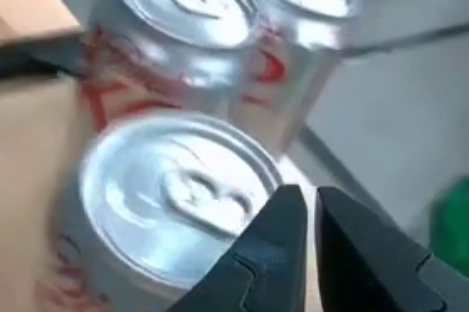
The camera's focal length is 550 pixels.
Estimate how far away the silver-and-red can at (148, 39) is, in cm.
19.9
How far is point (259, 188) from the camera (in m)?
0.147
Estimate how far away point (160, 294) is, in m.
0.120
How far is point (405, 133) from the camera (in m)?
2.101
